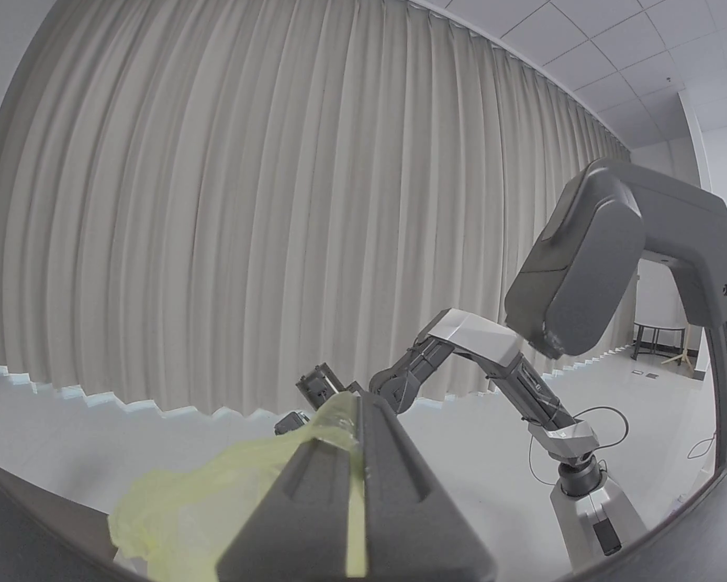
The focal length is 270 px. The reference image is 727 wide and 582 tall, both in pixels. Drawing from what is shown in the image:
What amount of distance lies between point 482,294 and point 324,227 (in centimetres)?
105.8

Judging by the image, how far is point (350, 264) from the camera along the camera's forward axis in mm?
1353

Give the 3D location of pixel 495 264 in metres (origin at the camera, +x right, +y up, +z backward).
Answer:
(0.859, 0.158, -1.664)

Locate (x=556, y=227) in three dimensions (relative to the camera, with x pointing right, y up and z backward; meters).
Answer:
(0.132, 0.039, -0.158)

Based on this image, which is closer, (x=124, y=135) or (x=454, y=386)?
(x=124, y=135)

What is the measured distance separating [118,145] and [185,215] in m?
0.552

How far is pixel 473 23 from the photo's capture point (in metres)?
1.513

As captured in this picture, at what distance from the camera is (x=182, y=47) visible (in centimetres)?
93.2

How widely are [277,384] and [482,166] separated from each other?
1.784m

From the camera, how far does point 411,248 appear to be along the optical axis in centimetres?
144.4

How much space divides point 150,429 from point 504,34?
364.9 centimetres

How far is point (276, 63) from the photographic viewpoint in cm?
111.3

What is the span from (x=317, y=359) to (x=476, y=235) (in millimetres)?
1178

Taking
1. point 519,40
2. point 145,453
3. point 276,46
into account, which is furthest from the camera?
point 519,40

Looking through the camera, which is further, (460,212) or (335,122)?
(460,212)

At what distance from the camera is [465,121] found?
1.525 metres

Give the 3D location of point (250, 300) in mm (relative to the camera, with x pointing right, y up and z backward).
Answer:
(-527, -52, -1208)

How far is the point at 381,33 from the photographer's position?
4.232 feet

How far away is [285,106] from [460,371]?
1.873m

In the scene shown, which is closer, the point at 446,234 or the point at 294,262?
the point at 294,262

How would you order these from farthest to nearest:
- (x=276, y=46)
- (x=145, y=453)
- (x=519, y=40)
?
(x=519, y=40) > (x=276, y=46) > (x=145, y=453)

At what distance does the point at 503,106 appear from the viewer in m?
1.662

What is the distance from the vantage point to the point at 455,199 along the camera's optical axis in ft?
4.971
